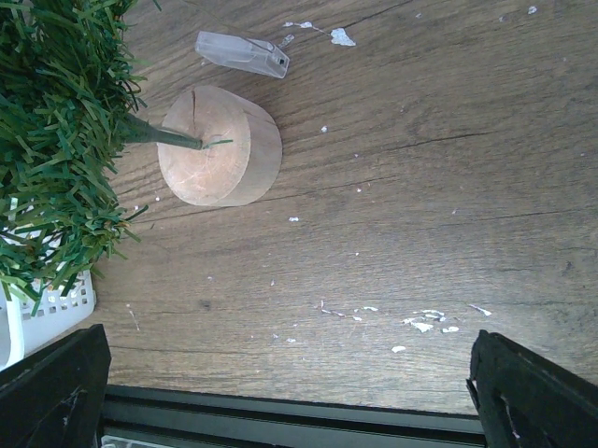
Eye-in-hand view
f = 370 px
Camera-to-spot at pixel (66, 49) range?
6.5 inches
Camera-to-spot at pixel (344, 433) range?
11.7 inches
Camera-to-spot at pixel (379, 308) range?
11.1 inches
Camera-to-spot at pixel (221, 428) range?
13.9 inches
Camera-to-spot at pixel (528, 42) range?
9.1 inches
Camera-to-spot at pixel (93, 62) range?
6.8 inches
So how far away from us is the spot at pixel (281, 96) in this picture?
12.3 inches
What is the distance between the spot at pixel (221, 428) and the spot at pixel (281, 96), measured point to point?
12.5 inches
